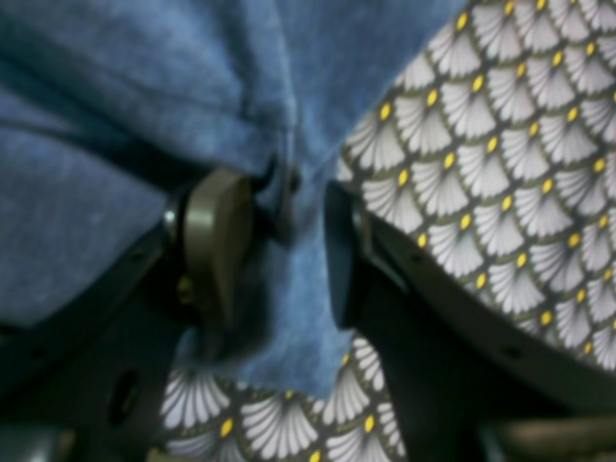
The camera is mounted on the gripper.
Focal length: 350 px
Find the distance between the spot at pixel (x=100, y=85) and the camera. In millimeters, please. Approximately 99 millimeters
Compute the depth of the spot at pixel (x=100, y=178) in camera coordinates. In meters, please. Approximately 0.102 meters
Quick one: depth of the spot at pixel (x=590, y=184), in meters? Approximately 0.196 meters
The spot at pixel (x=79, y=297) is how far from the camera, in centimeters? Approximately 6.5 centimeters
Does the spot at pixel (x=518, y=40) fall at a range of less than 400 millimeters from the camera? Yes
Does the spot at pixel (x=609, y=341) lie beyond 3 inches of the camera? Yes
